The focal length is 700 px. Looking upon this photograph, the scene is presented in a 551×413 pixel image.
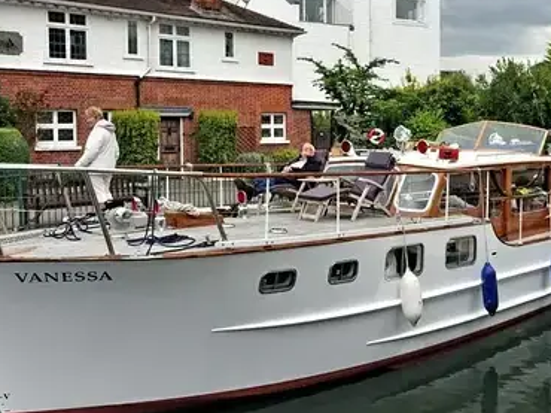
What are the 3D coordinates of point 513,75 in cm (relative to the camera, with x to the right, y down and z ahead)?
(1137, -628, 3345)

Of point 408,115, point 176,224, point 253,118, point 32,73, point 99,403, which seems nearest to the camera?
point 99,403

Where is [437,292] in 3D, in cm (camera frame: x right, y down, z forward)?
(243, 129, 1069)

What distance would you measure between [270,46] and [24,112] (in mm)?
10524

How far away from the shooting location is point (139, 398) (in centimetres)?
849

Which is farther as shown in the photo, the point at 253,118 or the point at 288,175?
the point at 253,118

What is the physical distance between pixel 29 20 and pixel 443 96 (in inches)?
778

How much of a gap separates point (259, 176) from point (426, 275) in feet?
11.1

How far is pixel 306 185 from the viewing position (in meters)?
11.9

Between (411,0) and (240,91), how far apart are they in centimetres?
1871

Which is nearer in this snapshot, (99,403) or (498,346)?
(99,403)

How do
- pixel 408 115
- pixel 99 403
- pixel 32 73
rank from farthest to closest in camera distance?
pixel 408 115 > pixel 32 73 > pixel 99 403

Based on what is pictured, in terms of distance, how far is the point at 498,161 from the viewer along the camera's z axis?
12.2 metres

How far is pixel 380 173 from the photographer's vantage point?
9.69m

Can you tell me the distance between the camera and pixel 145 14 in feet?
78.5

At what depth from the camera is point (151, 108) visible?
24.7 m

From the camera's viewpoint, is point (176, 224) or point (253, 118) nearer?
point (176, 224)

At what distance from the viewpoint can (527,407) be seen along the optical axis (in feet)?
31.3

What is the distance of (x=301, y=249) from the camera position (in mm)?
8973

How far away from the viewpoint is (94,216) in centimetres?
1021

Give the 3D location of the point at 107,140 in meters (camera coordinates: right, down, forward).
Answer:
(-2.22, -0.87, 9.27)

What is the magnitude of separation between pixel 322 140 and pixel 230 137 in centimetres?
669

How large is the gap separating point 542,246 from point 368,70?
18.0 metres
